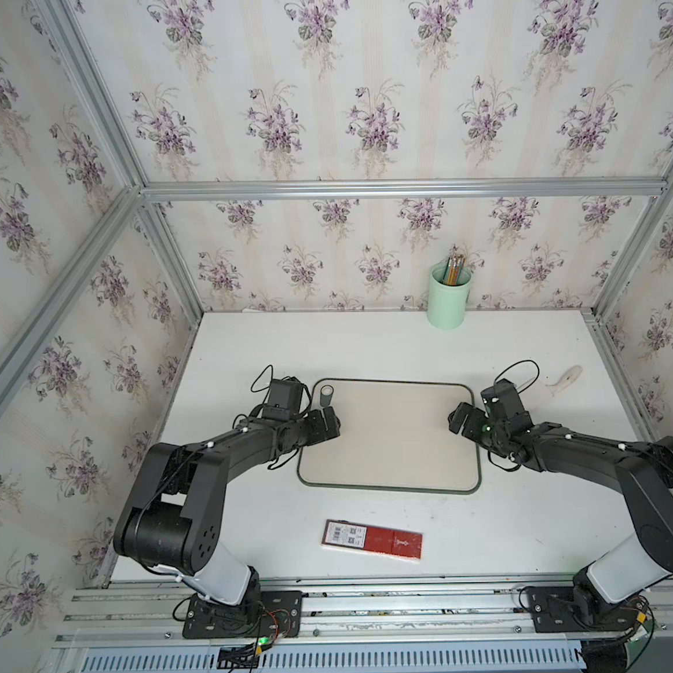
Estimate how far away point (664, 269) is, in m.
1.02
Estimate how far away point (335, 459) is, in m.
0.93
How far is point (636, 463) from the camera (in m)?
0.49
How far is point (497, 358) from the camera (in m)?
1.13
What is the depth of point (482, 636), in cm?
73.1
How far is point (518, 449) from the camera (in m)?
0.69
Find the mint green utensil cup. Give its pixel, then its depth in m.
(447, 303), 1.140 m
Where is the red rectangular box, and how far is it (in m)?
(392, 541), 0.812 m
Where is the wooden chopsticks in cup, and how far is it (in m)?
(454, 264), 1.107 m
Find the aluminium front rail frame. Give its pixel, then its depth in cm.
(493, 624), 73.8 cm
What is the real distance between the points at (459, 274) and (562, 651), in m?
0.83
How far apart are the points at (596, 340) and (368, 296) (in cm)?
65.2
